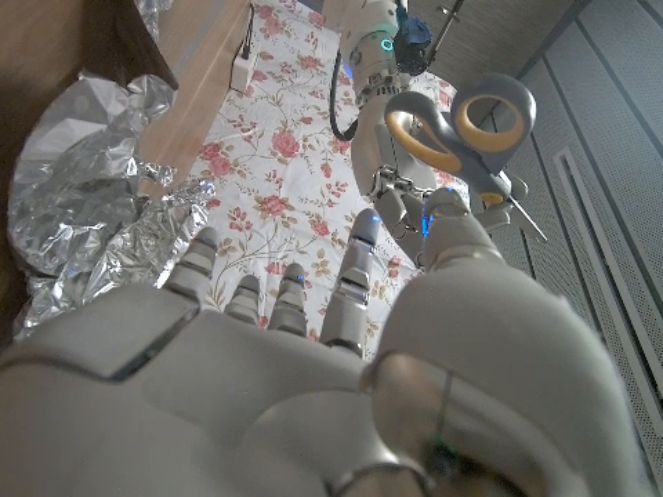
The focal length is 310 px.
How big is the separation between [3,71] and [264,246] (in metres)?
0.531

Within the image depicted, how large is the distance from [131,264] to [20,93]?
159 mm

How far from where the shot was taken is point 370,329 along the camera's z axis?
723 millimetres

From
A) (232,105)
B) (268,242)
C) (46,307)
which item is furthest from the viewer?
(232,105)

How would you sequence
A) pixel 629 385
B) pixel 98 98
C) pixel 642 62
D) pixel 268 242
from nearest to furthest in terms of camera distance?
pixel 98 98 < pixel 268 242 < pixel 629 385 < pixel 642 62

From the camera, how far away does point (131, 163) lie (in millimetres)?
330

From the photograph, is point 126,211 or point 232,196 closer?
point 126,211

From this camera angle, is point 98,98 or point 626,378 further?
point 626,378

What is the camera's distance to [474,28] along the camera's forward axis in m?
1.875

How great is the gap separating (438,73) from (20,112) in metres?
2.268

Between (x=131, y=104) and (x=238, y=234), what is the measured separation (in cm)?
45.2

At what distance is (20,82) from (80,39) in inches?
2.88

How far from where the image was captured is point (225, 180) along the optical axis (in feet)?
2.433

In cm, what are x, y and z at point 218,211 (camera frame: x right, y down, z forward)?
(-26.0, -7.7, 70.0)

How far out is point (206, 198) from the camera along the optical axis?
1.277ft

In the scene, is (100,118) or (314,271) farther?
(314,271)

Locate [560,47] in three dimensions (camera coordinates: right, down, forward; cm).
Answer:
(128.9, -104.9, 182.1)

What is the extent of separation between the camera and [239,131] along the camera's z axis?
0.822m

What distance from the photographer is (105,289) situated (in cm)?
30.0

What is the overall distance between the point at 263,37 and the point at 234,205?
2.043ft

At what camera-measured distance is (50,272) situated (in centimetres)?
24.2

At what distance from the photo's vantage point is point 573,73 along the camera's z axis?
5.489 feet

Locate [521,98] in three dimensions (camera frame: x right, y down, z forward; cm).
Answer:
(10.6, -7.7, 17.8)
